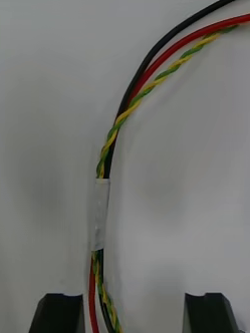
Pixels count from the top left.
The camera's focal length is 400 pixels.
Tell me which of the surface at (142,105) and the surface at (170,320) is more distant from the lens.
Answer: surface at (170,320)
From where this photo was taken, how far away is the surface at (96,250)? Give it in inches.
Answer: 5.2
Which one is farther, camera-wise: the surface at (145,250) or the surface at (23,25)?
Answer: surface at (145,250)
